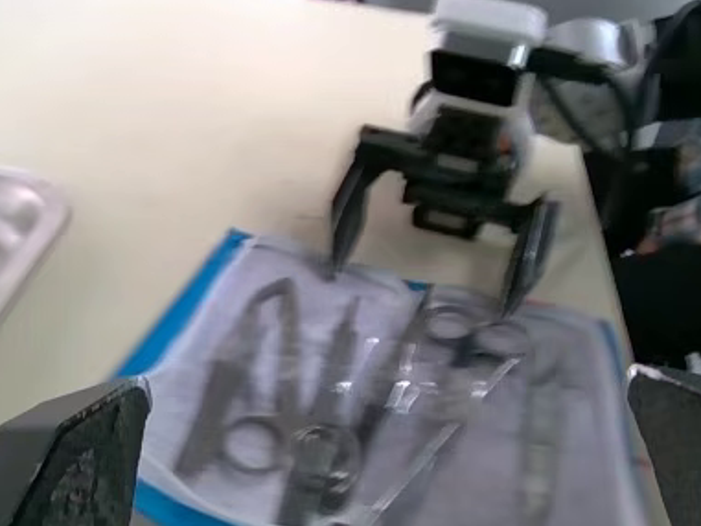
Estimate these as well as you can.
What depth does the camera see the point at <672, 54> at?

401 mm

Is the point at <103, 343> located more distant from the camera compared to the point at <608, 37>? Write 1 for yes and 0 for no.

0

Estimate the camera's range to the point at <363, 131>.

368 mm

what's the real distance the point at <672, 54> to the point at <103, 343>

328 mm

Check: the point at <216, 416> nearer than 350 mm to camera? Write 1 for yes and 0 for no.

1

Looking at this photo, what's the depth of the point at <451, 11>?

331 mm

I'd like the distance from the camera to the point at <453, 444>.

262 mm

